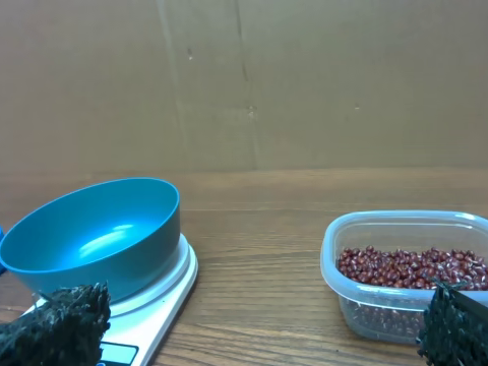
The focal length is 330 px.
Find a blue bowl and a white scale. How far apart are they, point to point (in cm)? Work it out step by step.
Blue bowl: at (98, 237), depth ~ 39.4 cm
White scale: at (143, 314), depth ~ 31.1 cm
Gap across the image ~ 10.5 cm
Depth gap = 39.4 - 31.1 = 8.3 cm
Total distance = sqrt(gap across the image**2 + depth gap**2) = sqrt(10.5**2 + 8.3**2) = 13.4 cm
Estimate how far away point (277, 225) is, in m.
0.47
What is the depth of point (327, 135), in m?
0.61
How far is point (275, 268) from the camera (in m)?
0.38
